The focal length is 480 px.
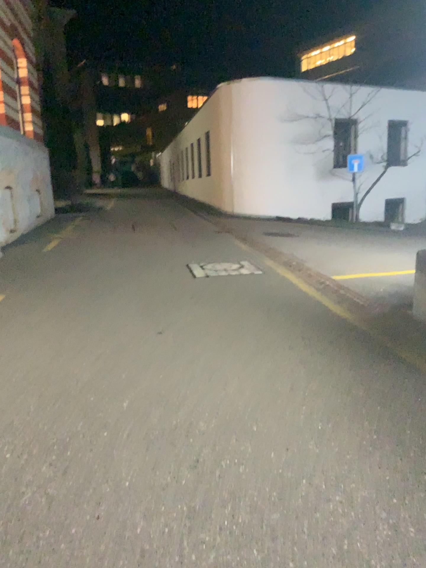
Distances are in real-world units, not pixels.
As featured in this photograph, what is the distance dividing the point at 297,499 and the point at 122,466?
0.92 metres

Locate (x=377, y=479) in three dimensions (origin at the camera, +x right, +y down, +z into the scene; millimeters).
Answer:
(832, 1016, 2398)

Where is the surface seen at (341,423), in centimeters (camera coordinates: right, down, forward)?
(80, 90, 292)

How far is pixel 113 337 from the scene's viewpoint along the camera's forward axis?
4.36m

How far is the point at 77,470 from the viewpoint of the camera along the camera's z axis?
8.10ft

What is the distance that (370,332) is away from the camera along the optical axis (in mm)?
4453

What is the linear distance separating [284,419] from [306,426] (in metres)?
0.15

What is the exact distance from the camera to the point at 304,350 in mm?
4078

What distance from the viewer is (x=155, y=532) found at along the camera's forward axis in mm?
2045

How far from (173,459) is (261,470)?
1.57 feet

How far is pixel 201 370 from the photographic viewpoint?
3.69 metres

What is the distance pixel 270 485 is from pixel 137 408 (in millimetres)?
1115

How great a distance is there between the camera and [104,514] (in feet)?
7.04

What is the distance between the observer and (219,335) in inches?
174

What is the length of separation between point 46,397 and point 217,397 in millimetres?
1179

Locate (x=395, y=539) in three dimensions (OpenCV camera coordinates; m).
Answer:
(0.77, 1.10, 2.01)

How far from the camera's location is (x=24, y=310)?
4.99 m
